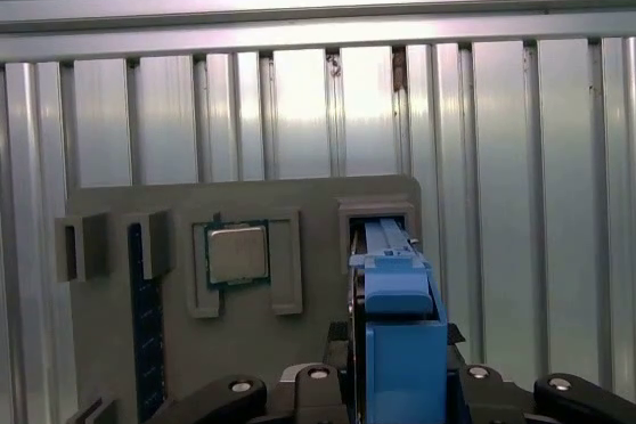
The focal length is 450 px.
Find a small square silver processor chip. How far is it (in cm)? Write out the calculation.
Location: (236, 247)
Endpoints: (209, 254), (266, 253)
Size in pixels = sqrt((266 - 209)**2 + (254 - 253)**2) = 57 px
True size ~ 3.1 cm
Distance from the camera = focal length * true size / size in pixels = 450 * 3.1 / 57 = 24.5 cm
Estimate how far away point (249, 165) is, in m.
0.273
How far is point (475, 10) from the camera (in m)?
0.276
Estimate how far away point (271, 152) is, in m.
0.275
